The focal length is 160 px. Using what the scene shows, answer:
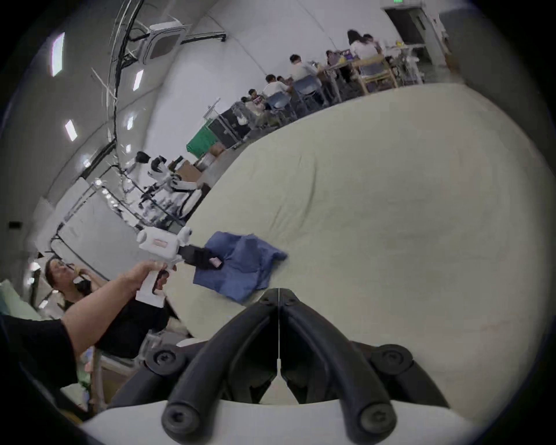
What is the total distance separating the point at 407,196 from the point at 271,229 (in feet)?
1.201

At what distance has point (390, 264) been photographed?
23.8cm

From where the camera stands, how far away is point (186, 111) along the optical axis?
618.6 cm

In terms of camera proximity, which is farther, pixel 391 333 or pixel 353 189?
pixel 353 189

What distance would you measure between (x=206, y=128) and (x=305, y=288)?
863.6 cm

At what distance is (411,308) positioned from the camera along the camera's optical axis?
174 mm

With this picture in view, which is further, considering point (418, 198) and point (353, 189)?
point (353, 189)

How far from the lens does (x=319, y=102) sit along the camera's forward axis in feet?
9.188

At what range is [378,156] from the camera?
0.403m

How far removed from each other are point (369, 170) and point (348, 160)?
0.098 meters

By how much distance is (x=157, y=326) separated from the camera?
0.645 meters

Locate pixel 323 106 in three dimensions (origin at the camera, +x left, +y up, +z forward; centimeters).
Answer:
(-96.7, 246.6, 284.7)

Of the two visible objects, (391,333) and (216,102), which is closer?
(391,333)

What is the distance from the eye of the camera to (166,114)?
635.9 cm

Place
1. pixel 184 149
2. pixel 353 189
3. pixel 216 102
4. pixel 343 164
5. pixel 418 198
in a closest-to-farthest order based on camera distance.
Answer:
pixel 418 198, pixel 353 189, pixel 343 164, pixel 216 102, pixel 184 149

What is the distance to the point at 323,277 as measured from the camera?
0.302 meters

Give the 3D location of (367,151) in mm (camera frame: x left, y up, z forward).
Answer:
(-286, 227, 443)

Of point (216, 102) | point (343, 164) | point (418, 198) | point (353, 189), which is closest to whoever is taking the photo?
point (418, 198)

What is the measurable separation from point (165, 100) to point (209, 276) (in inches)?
399.58

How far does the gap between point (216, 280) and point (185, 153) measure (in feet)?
32.319

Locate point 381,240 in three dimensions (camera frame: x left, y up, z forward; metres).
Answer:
(-0.197, -0.032, 0.273)

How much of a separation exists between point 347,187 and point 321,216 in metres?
0.108

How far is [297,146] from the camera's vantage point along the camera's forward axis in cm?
77.3
